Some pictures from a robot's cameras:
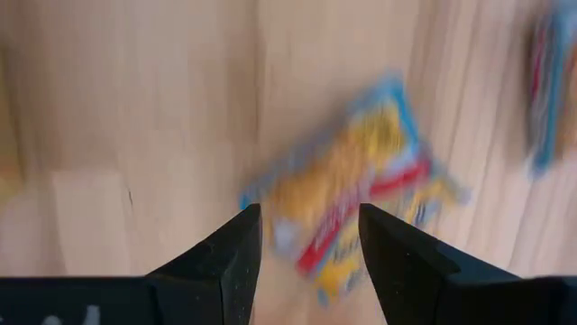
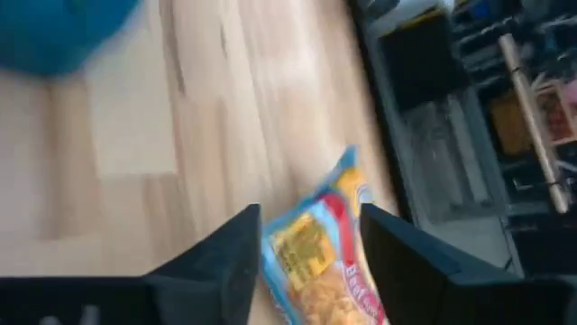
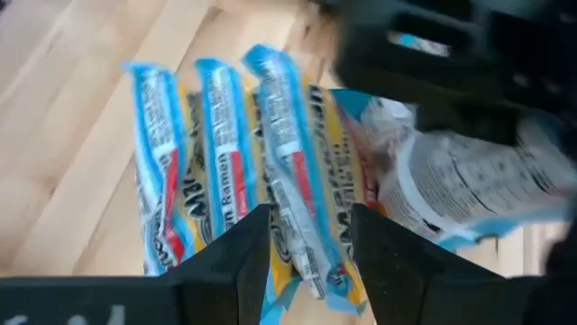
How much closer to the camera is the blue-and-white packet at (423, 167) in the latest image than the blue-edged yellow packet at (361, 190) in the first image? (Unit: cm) 8.8 cm
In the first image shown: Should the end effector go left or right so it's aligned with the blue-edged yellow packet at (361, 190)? right
